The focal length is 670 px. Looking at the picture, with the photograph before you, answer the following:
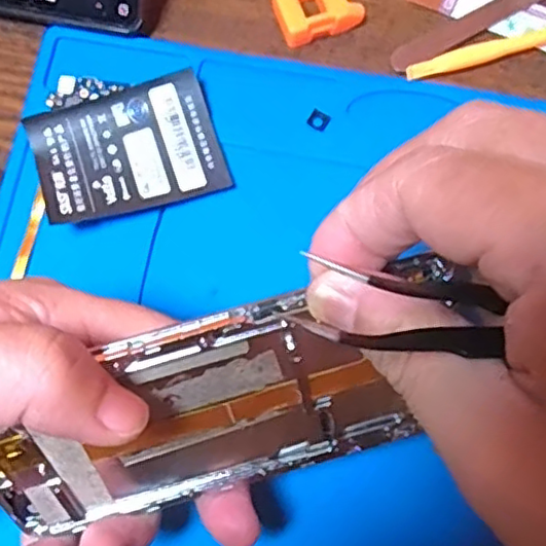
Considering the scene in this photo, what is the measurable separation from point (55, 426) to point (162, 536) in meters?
0.110

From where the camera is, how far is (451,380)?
0.457 ft

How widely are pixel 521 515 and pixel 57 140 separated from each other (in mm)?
224

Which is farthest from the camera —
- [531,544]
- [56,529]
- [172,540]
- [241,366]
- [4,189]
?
[4,189]

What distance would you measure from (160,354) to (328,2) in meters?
0.186

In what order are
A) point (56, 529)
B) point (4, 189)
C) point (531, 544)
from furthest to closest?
point (4, 189) → point (56, 529) → point (531, 544)

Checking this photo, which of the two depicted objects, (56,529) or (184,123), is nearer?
(56,529)

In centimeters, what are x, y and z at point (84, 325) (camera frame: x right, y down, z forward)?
(-5.2, 1.5, 18.4)

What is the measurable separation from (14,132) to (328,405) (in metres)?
0.178

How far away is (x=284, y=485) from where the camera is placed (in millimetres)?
245

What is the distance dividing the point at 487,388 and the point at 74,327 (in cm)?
10.9

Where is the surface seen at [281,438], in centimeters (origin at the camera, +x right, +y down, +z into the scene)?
(0.2, 5.1, 20.7)

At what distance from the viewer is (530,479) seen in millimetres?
124

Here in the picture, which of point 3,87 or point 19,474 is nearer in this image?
point 19,474

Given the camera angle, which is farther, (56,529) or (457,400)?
(56,529)

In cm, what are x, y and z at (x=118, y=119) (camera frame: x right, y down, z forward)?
(-6.3, -6.3, 27.6)

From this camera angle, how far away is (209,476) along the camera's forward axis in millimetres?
208

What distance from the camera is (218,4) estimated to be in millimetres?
301

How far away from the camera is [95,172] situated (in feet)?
0.890

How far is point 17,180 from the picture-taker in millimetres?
277

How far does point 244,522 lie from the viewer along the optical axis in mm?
210

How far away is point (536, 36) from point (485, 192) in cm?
20.2

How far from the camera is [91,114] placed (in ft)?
0.906
